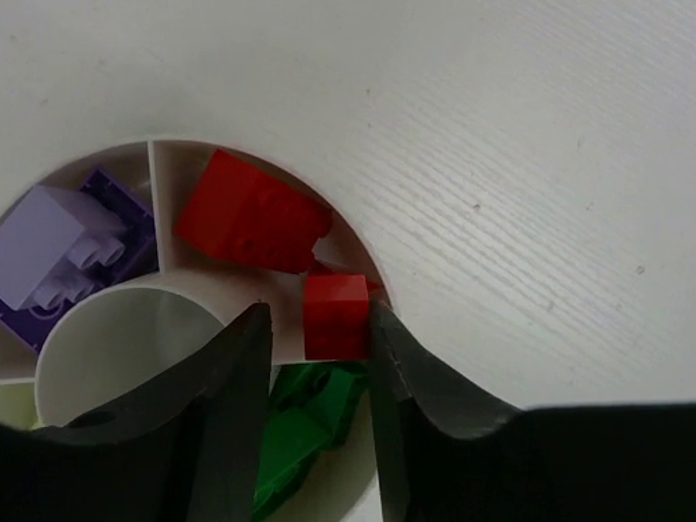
Input: I'm trying to figure out how much farther back the spot at pixel <549, 364> is than the larger red brick at <250, 229>. Any idea in inches? A rough figure will do. Answer in a sentence.
Output: The spot at pixel <549, 364> is 4 inches farther back.
Input: How far away from the viewer does the spot at pixel <284, 249> sit in inches? A rough figure will do. Tell me briefly.
Output: 7 inches or so.
Input: Guess how far the spot at pixel <647, 77> is from the lens. [inches] A rough figure will do. Tell me briefly.
Output: Around 10 inches.
Input: Okay, the spot at pixel <553, 251> versus the spot at pixel <281, 434>: which one's closer to the camera? Tell me briefly.
Output: The spot at pixel <281, 434>, it seems.
Input: Need the closer of the spot at pixel <364, 462> and the spot at pixel <66, 154> to the camera. Answer in a sentence.
Output: That would be the spot at pixel <364, 462>.
